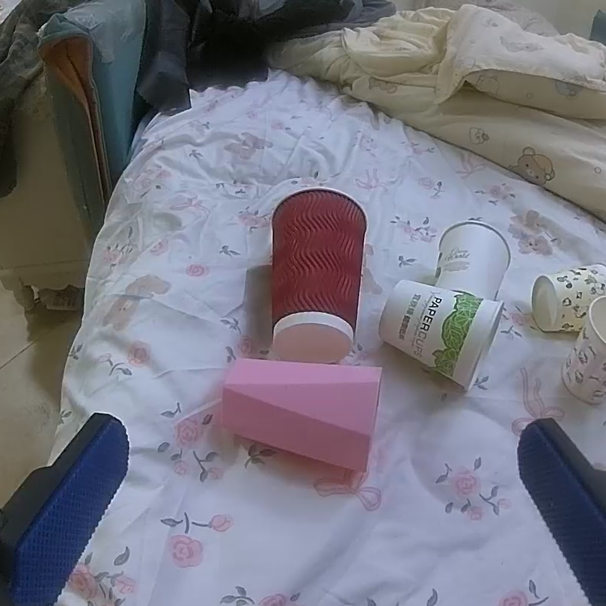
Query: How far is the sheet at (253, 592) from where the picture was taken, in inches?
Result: Roughly 8.2 inches
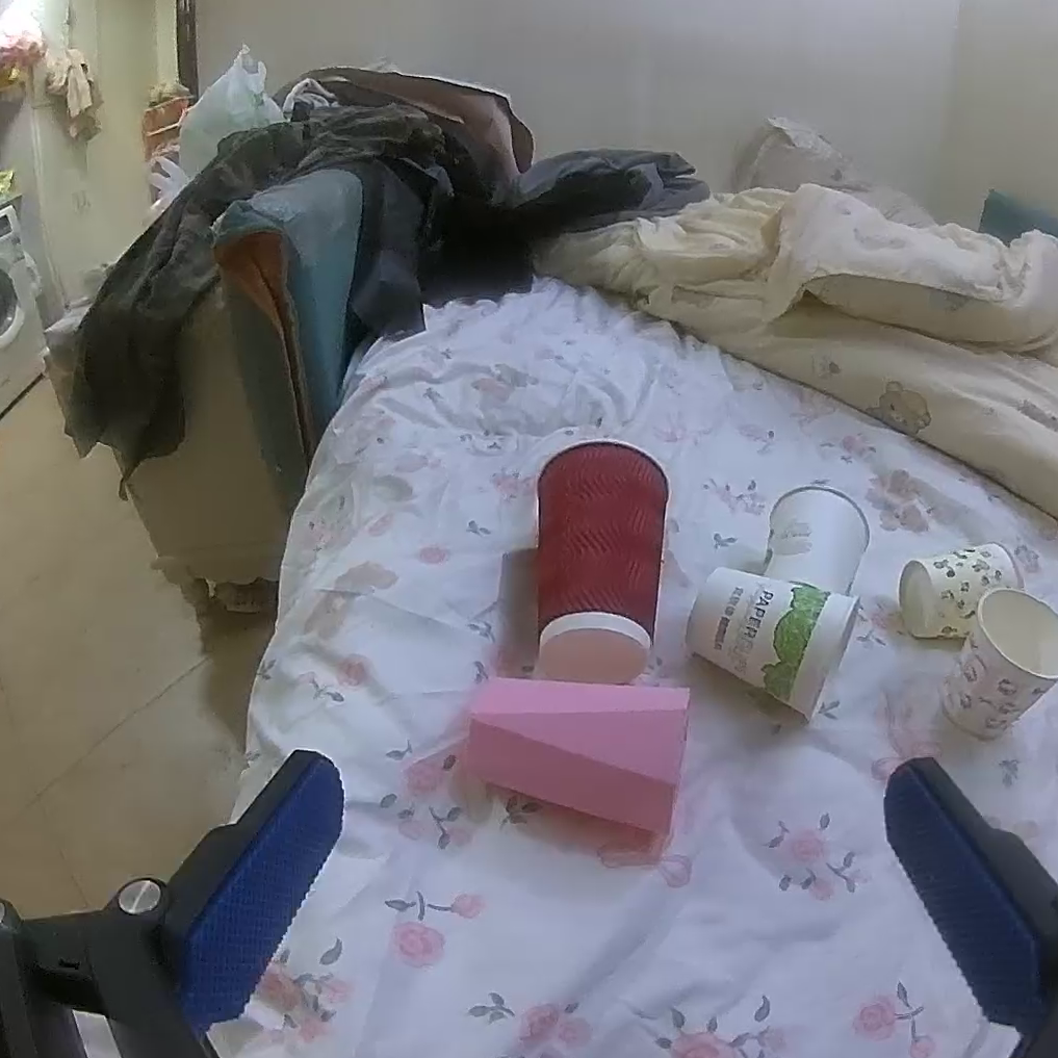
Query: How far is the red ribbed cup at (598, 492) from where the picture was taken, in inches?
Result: Roughly 14.5 inches
